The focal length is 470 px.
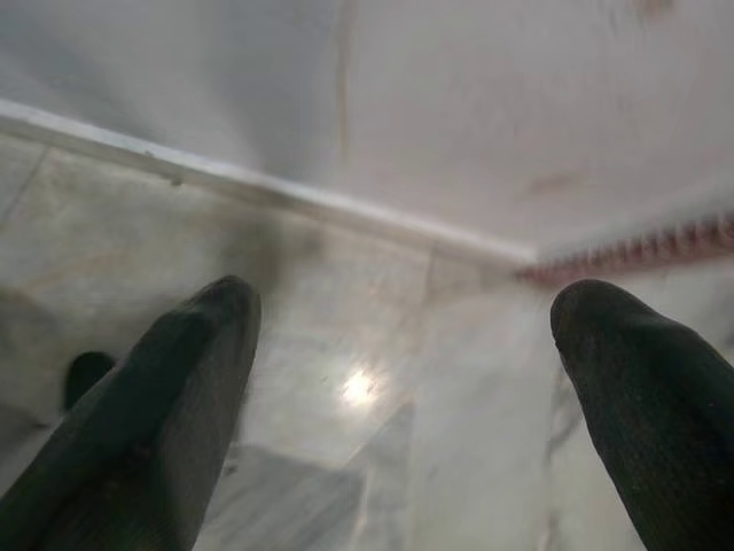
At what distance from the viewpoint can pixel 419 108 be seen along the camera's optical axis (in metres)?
0.324

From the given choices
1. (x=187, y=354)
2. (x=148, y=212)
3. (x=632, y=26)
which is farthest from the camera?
(x=148, y=212)

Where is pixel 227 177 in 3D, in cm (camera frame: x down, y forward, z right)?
(-11.9, 58.5, -17.7)

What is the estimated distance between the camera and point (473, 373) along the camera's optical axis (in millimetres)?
693

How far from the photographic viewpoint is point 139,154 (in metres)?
0.589

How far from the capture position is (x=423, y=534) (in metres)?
0.664

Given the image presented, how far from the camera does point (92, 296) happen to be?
63.7 centimetres

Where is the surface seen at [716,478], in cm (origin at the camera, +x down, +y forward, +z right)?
(2.5, 5.7, 4.3)

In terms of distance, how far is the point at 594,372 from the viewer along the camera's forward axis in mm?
84

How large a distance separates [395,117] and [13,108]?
1.552 feet

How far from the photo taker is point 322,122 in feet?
1.261

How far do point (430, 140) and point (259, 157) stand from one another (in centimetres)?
22.7

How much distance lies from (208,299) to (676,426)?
7.4 centimetres

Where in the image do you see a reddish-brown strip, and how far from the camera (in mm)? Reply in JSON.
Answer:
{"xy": [642, 246], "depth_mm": 442}

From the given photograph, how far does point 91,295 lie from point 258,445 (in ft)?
1.026

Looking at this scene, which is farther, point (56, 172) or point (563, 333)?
point (56, 172)

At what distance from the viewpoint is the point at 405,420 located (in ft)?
2.223

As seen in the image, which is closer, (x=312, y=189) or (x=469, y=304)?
(x=312, y=189)

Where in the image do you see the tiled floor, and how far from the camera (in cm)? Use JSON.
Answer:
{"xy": [343, 300], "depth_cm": 67.8}
